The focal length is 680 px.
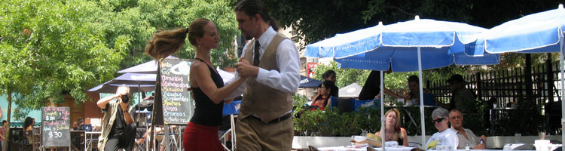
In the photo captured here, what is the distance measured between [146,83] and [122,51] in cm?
807

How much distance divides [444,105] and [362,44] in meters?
4.37

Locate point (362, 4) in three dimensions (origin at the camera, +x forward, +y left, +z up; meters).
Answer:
(13.17, -1.55, 1.37)

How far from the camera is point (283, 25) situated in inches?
553

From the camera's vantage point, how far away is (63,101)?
31.8m

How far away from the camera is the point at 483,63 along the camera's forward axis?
1001 centimetres

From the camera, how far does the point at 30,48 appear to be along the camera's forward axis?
71.4 ft

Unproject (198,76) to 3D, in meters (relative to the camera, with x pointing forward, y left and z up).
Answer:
(4.21, 0.52, -0.01)

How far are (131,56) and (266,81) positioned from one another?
1126 inches

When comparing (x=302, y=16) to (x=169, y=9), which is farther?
(x=169, y=9)

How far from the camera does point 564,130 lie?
6.38m

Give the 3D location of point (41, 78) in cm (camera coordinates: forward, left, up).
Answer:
(2275, 806, -9)

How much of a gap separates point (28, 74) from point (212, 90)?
19158mm

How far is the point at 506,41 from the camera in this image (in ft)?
22.6

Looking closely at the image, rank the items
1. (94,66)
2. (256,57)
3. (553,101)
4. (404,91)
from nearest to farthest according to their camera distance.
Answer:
(256,57) → (553,101) → (94,66) → (404,91)

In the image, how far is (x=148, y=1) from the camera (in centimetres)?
3014

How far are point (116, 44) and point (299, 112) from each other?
606 inches

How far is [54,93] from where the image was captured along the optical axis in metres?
30.3

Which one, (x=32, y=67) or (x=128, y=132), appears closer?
(x=128, y=132)

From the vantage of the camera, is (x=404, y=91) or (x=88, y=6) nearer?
(x=88, y=6)

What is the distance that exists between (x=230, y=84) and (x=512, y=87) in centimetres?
1235

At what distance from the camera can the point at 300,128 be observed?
36.9 feet

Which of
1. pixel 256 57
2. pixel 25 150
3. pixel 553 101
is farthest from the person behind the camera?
pixel 25 150
